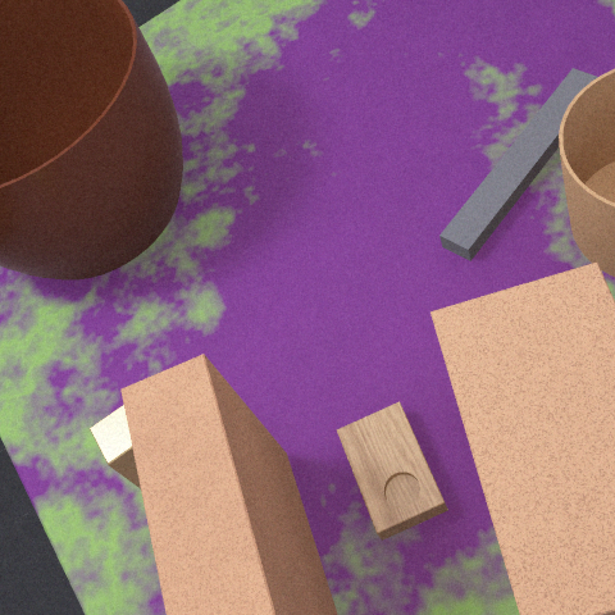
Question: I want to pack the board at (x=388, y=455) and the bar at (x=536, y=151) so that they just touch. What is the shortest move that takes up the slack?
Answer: approx. 12.0 cm

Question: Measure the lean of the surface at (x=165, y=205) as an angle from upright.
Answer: approx. 23°

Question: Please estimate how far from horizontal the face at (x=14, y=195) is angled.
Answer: approx. 90°

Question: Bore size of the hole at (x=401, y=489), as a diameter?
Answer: approx. 2.2 cm

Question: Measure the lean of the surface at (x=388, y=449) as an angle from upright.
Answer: approx. 90°

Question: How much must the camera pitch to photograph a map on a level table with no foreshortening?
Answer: approx. 35°

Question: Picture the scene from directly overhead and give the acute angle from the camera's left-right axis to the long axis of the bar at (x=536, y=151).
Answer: approx. 50°

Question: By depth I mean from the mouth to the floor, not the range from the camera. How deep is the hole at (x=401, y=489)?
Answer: approx. 0.5 cm

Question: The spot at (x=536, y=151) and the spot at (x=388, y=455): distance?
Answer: approx. 24.8 cm

